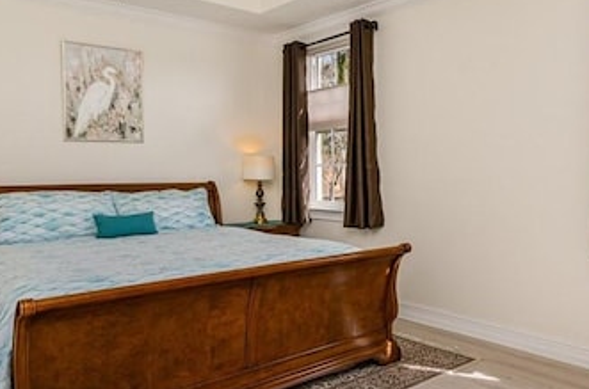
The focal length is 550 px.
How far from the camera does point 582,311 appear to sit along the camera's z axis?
323 cm

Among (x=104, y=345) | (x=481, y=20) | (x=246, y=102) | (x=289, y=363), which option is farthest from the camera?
(x=246, y=102)

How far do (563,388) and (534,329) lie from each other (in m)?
0.60

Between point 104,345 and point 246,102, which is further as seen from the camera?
point 246,102

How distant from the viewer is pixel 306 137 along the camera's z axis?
5164 mm

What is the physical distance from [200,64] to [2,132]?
1746 mm

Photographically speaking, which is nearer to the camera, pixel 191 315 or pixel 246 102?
pixel 191 315

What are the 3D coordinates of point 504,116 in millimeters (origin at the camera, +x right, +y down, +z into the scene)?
(1412, -527, 3601)

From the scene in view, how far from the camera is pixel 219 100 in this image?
526 cm

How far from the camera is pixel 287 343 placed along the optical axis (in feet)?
9.58

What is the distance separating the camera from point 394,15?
14.2ft

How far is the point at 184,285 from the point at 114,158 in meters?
2.55

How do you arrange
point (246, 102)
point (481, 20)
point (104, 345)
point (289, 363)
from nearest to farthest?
point (104, 345) → point (289, 363) → point (481, 20) → point (246, 102)

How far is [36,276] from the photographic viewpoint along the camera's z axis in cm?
251

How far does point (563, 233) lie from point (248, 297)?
2.00 m

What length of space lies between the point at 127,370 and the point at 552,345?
2530 millimetres

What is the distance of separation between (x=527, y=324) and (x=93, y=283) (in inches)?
105

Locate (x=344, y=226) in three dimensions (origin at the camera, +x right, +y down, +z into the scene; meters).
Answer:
(0.44, 0.27, 4.74)

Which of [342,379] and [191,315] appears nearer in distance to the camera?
[191,315]

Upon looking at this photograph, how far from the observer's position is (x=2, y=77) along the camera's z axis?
4144 mm

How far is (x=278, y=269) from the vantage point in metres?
2.75

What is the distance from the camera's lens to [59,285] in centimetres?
231

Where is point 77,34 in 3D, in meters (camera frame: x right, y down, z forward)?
(-1.70, -1.26, 4.43)
